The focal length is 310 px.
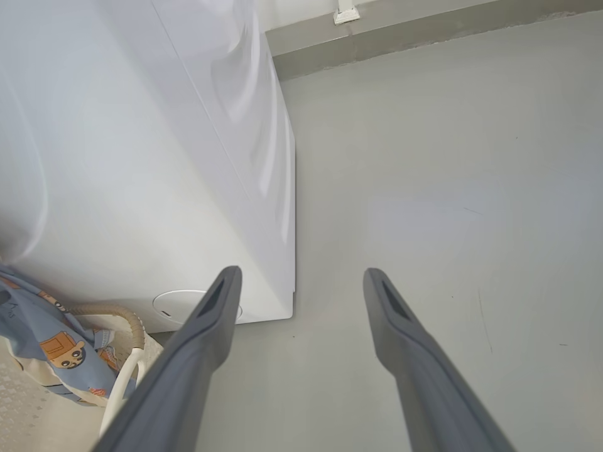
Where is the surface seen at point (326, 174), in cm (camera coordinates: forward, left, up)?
(55.7, -4.5, 9.3)

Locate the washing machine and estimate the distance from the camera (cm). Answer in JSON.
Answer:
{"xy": [111, 156], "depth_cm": 18.8}

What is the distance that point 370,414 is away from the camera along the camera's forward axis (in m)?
0.316

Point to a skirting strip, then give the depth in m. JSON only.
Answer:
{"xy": [456, 31], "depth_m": 0.704}

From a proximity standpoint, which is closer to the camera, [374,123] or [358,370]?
[358,370]

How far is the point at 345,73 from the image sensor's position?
73.6 cm

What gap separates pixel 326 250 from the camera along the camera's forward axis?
1.505 feet

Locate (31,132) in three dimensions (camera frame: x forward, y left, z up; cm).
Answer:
(17.4, 16.2, 5.6)

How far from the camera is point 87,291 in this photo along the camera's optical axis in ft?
1.067

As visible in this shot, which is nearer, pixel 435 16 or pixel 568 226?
pixel 568 226

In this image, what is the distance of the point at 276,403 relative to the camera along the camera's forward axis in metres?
0.348

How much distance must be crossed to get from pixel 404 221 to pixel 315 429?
0.289 metres

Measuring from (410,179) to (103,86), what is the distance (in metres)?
0.440

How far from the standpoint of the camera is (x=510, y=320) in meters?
0.333

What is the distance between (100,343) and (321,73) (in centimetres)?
71.8

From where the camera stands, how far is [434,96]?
0.604 m

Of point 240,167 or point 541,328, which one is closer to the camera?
point 240,167

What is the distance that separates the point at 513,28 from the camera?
67.6 cm

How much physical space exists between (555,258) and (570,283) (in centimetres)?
3.3
